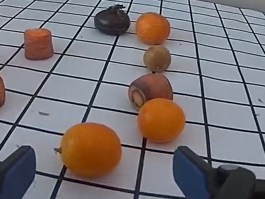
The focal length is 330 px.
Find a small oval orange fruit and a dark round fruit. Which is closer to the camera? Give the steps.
Small oval orange fruit: at (91, 149), depth: about 18.5 cm
Dark round fruit: at (112, 20), depth: about 38.5 cm
Depths: 18.5 < 38.5
Closer to the camera: small oval orange fruit
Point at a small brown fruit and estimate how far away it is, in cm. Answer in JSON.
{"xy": [157, 58], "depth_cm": 31.0}
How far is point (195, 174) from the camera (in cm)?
10.1
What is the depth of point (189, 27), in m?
0.440
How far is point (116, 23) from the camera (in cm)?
38.4
